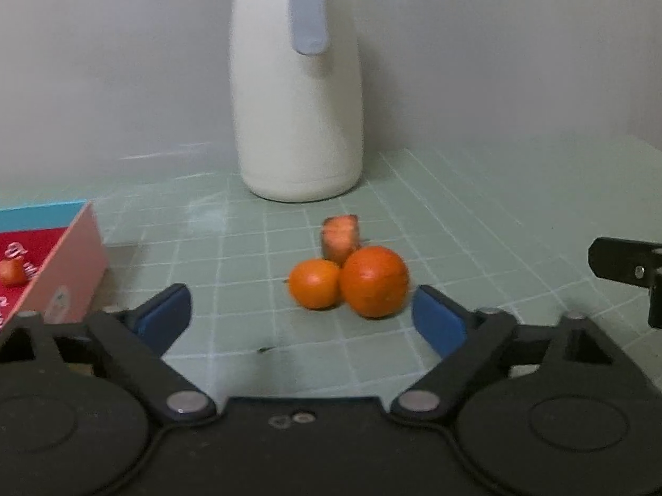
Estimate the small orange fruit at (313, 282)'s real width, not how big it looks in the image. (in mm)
30 mm
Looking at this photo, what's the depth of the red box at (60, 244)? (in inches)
8.2 in
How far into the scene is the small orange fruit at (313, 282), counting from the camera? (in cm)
22.7 cm
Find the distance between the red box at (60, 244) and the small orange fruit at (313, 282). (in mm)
157 mm
